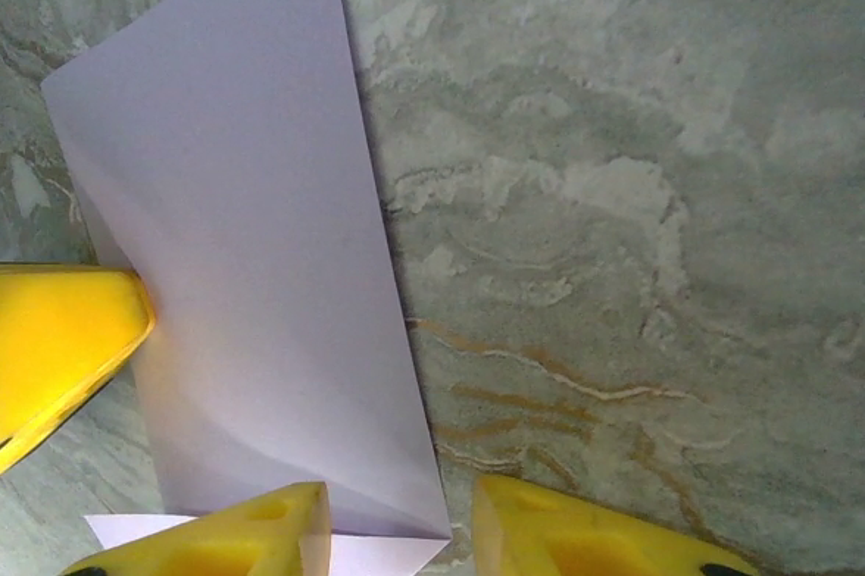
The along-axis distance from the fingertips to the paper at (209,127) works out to 0.042 m.
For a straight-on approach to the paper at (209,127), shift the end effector 0.036 m left and 0.053 m up.
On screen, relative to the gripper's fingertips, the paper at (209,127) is higher.
